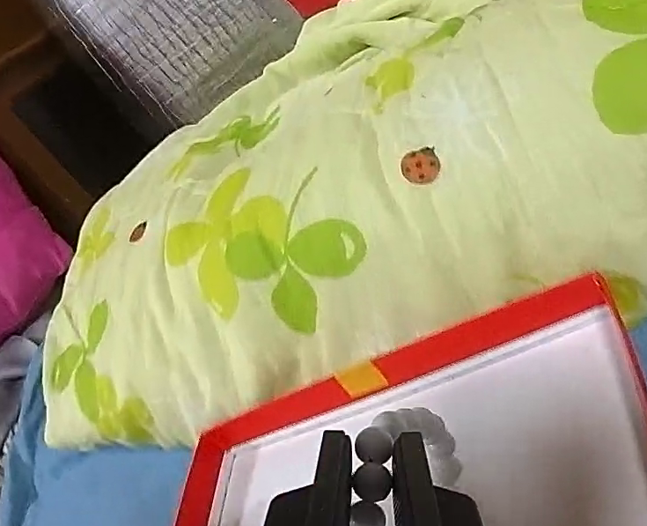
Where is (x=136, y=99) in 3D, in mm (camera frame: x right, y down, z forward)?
(-352, -309, 944)

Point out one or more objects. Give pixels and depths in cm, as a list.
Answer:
- box (444, 340): 26.3 cm

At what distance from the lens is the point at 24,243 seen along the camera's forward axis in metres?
0.695

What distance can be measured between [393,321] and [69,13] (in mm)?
891

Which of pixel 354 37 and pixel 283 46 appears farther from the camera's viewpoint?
pixel 283 46

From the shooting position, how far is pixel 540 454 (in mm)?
207

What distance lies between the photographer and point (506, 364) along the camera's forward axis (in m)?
0.252

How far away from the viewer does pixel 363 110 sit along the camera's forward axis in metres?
0.298

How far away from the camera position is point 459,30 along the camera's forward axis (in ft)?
0.934

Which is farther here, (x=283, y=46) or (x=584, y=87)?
(x=283, y=46)

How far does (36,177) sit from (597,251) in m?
0.849

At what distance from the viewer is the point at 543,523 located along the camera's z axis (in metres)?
0.184

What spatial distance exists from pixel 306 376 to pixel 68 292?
0.272 m

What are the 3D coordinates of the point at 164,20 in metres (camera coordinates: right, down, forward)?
(-0.279, -0.419, 0.841)

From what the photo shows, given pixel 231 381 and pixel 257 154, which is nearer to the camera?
pixel 231 381

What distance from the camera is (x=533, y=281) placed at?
0.785 ft

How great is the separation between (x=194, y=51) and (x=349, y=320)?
0.750m

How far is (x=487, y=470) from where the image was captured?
218mm
